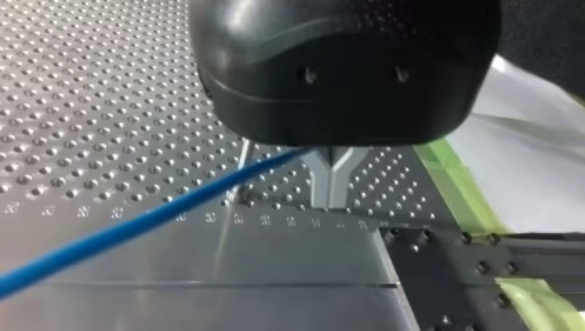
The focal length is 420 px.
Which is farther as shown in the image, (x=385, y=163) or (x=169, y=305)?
(x=385, y=163)

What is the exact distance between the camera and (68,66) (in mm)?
380

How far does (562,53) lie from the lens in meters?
0.727

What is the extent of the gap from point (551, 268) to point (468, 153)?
0.148m

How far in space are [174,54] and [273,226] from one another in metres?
0.247

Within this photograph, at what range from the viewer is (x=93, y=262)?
0.245 meters

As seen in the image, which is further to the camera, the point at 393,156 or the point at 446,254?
the point at 393,156

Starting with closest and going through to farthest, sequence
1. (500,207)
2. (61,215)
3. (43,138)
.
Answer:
1. (61,215)
2. (43,138)
3. (500,207)

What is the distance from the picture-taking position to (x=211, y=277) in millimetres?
259

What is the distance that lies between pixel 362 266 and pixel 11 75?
32.6 centimetres

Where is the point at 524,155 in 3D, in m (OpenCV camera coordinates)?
(0.273, -0.028, 0.504)

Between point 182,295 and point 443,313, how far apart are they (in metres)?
0.171

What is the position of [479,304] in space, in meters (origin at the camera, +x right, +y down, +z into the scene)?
(0.131, 0.090, 0.303)

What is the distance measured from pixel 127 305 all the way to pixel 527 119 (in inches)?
22.18

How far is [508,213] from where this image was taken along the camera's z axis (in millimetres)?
400

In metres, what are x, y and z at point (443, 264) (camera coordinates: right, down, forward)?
(0.111, 0.065, 0.319)

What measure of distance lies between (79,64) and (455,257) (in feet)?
1.215

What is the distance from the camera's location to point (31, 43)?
1.289 feet

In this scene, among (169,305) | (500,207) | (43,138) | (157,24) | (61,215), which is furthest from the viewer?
(157,24)

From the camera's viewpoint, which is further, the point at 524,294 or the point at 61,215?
the point at 524,294

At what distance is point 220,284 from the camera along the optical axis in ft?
0.844

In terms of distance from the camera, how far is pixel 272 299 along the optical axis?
10.23 inches

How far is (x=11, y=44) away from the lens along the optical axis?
38.1 cm
